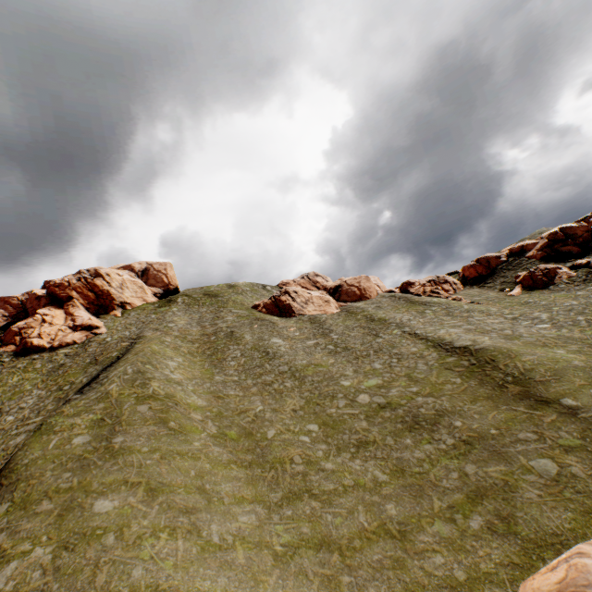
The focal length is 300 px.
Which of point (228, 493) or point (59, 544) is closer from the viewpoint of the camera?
point (59, 544)

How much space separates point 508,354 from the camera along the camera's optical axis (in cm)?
2709

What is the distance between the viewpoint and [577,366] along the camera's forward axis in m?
23.7

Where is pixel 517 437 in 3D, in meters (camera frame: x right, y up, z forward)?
(14.26, -9.14, 19.05)

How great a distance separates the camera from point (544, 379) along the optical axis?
23344mm

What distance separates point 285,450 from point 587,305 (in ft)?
135

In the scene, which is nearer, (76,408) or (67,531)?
(67,531)

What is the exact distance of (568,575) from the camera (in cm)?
1070

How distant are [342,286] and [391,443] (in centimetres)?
4316

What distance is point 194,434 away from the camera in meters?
23.1

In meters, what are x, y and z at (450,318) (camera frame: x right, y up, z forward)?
(21.38, -3.13, 40.84)

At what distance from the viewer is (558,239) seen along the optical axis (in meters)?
53.8

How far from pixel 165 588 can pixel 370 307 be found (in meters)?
45.4

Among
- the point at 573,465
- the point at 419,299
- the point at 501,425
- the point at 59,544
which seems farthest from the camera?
the point at 419,299

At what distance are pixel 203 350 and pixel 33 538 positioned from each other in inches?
1141

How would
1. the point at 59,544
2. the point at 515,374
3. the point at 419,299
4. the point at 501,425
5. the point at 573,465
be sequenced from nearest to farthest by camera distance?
the point at 59,544 → the point at 573,465 → the point at 501,425 → the point at 515,374 → the point at 419,299

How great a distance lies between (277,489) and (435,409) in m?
13.8

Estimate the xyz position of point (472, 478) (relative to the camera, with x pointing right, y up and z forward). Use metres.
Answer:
(10.31, -10.69, 17.31)

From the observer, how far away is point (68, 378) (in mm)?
39562

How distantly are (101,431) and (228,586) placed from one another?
51.2 feet

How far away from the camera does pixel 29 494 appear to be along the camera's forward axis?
16.8m

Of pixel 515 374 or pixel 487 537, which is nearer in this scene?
pixel 487 537

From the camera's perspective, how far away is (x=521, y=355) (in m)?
26.3
